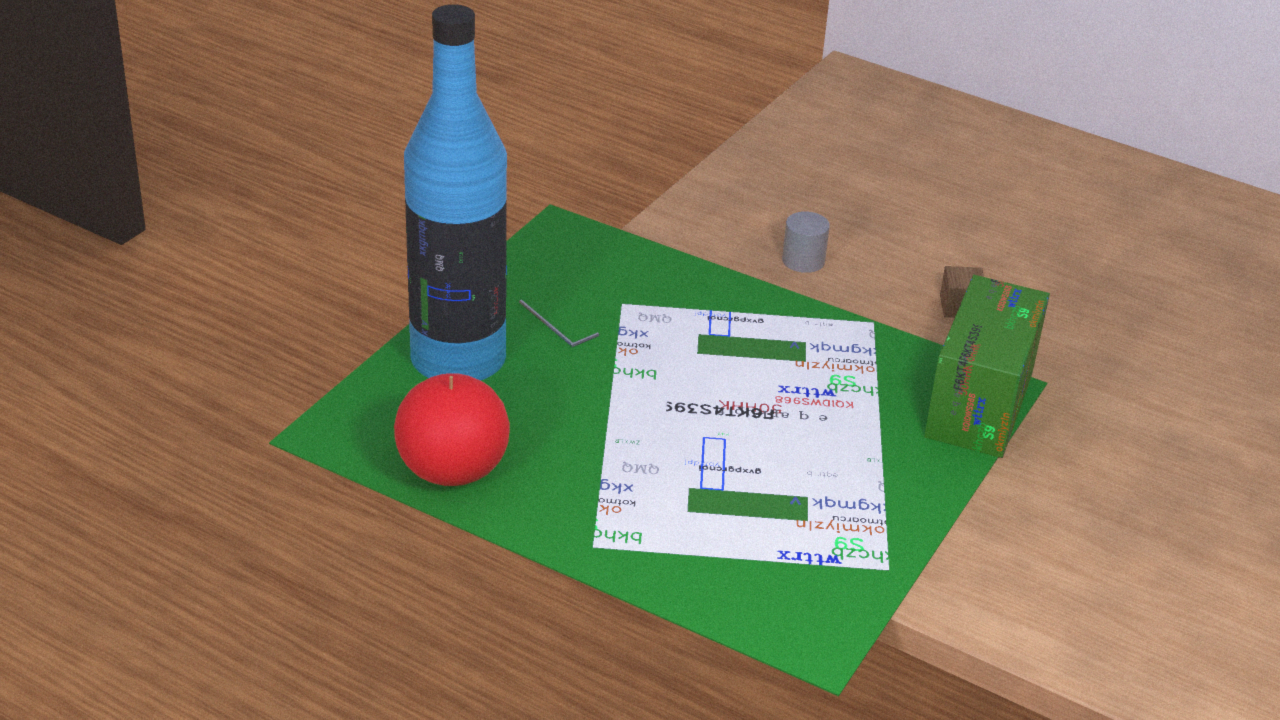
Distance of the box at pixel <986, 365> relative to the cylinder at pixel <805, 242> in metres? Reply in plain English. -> Straight-line distance, the cylinder at pixel <805, 242> to the box at pixel <986, 365>: 0.26 m.
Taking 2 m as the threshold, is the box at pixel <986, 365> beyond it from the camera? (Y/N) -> N
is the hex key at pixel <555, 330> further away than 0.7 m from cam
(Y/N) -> Y
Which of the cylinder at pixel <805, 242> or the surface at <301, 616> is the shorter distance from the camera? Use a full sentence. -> Out of the cylinder at pixel <805, 242> and the surface at <301, 616>, closest to the camera is the cylinder at pixel <805, 242>.
